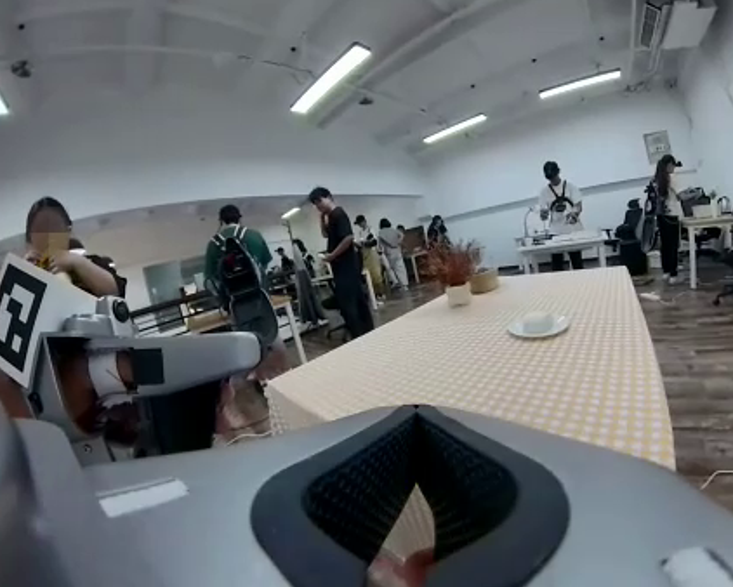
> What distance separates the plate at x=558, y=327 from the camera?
51.2 cm
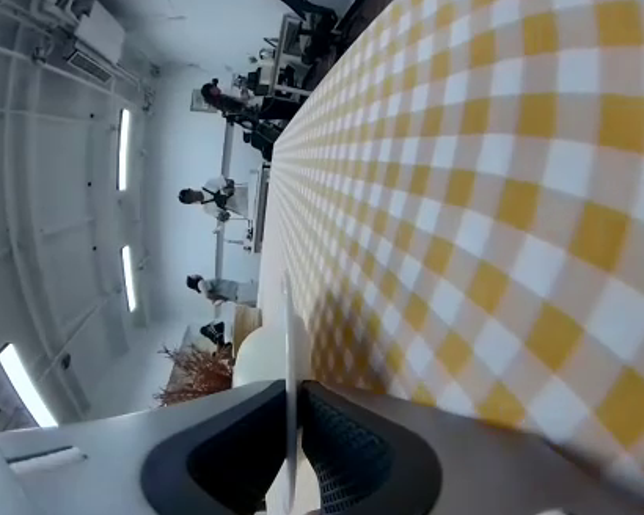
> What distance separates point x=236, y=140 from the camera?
434.7 cm
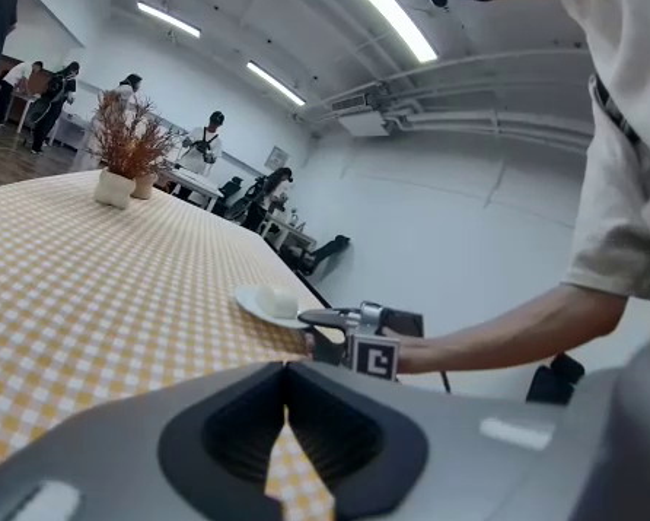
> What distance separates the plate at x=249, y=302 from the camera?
36.0 cm
